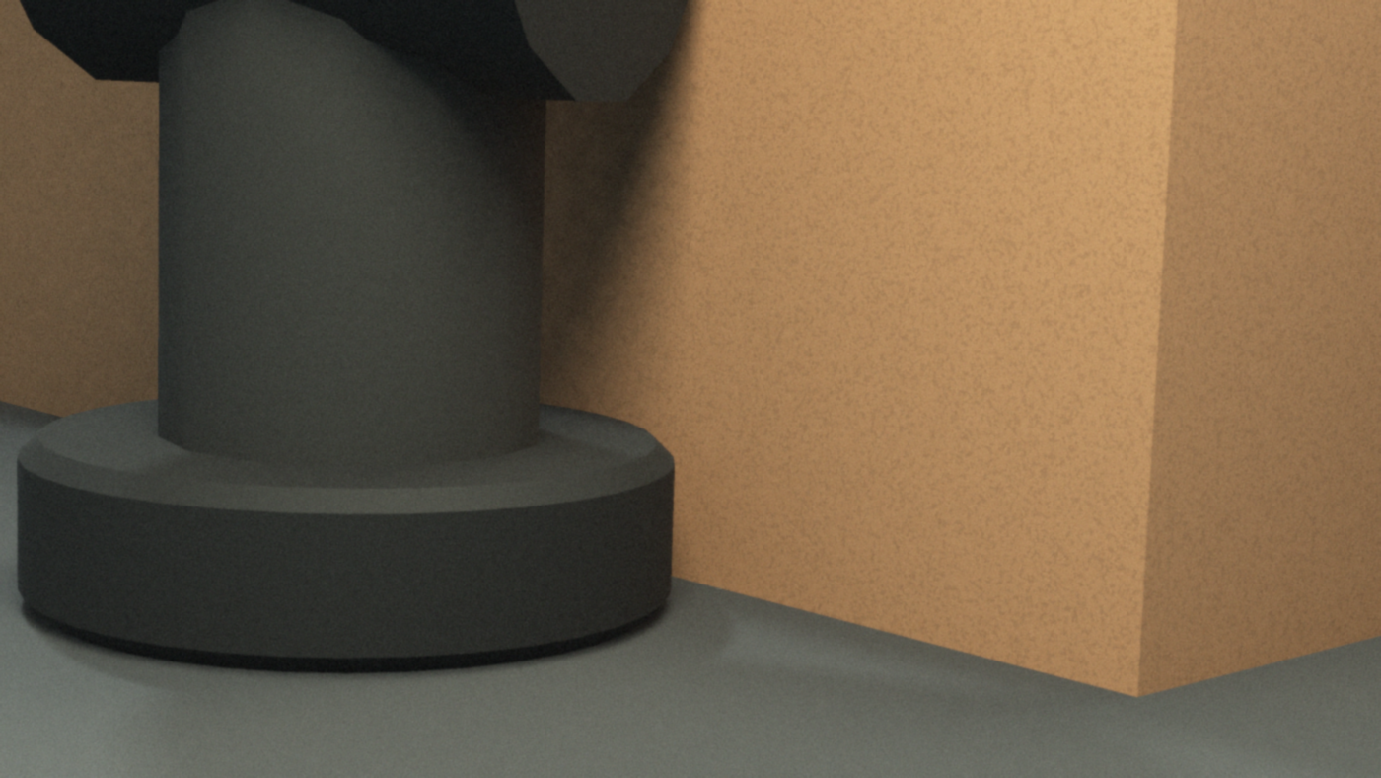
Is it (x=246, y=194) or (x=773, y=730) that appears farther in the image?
(x=246, y=194)

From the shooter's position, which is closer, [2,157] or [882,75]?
[882,75]

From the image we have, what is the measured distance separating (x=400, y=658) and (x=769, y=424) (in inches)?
4.26

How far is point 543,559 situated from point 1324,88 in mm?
176

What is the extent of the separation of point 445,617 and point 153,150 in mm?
286

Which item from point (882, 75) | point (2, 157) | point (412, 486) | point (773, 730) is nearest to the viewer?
point (773, 730)

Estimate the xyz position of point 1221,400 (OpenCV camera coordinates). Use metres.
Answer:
(0.101, 0.002, 0.479)

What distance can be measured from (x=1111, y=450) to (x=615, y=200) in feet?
0.48

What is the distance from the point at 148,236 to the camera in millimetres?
717

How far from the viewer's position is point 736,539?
549 millimetres

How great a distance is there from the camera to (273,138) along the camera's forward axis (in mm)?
482

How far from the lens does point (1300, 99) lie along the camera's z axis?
484 millimetres

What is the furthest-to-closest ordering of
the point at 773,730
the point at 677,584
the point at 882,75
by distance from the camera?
the point at 677,584
the point at 882,75
the point at 773,730

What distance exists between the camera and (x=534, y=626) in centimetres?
48.0

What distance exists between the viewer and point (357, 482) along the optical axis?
18.60 inches

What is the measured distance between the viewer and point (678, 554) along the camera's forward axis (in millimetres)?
563

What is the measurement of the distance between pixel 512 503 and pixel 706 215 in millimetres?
102

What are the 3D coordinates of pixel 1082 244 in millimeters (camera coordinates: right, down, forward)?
(74, -27, 474)

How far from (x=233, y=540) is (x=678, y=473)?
12.7 cm

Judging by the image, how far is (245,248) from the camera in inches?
19.16

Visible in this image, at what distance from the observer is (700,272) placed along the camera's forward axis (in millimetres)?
551

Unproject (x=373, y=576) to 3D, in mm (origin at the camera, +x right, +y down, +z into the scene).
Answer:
(-58, 34, 465)
